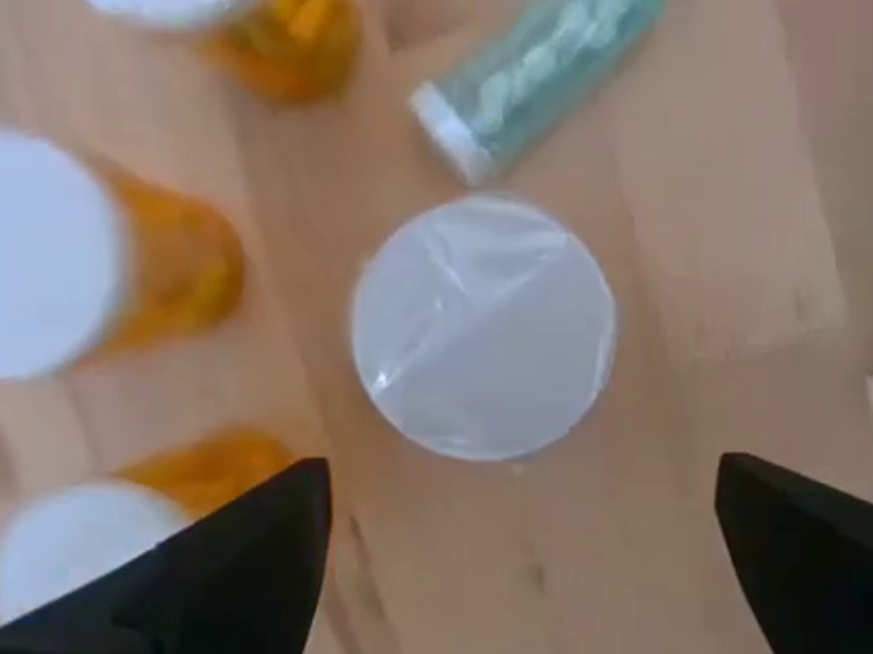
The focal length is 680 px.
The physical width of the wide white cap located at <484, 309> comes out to 45 millimeters.
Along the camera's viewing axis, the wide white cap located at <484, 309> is 116 millimeters out.
